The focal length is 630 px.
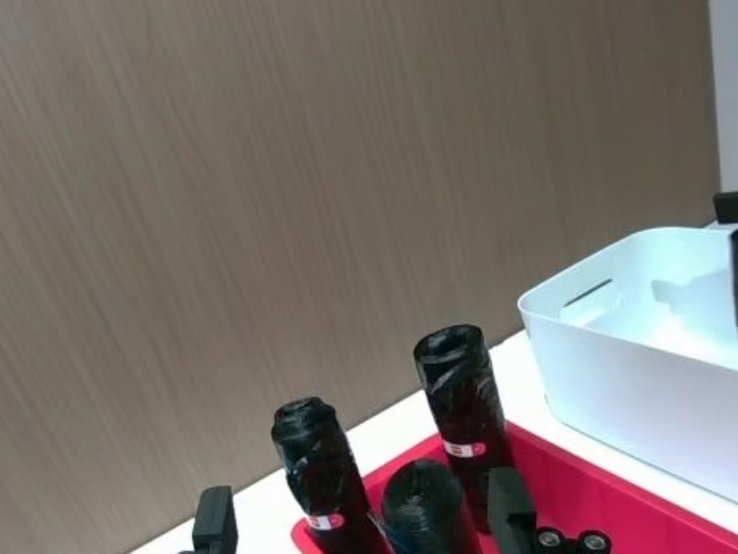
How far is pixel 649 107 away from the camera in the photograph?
2.575 feet

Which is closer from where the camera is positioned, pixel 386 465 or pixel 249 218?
pixel 386 465

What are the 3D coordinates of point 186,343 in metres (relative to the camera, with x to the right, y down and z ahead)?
(-0.160, 0.059, 0.539)

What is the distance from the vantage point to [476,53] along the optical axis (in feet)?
2.120

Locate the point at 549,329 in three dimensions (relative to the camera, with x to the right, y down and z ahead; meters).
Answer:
(0.142, 0.042, 0.502)

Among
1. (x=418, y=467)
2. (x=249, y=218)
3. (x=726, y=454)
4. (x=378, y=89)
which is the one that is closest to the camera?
(x=418, y=467)

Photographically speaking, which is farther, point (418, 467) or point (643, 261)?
point (643, 261)

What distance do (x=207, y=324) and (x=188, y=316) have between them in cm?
1.9

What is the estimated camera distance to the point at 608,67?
0.740m

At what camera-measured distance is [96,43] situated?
47.0cm

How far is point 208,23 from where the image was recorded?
1.672 feet

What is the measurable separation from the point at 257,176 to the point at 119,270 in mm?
143

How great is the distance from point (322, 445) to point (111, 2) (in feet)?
1.210

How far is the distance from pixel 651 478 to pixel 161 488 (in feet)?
1.332

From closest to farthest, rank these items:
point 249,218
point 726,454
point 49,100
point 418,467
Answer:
point 418,467
point 726,454
point 49,100
point 249,218

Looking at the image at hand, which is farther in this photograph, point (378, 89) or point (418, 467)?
point (378, 89)

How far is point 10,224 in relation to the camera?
457 millimetres

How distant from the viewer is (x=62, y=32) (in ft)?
1.502

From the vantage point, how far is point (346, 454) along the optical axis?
1.225ft

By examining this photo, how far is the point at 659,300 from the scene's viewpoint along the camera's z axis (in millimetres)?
620

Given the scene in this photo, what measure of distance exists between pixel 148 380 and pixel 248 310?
106mm

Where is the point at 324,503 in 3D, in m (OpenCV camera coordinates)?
(-0.026, 0.134, 0.364)

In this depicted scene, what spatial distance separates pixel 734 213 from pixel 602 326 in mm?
230
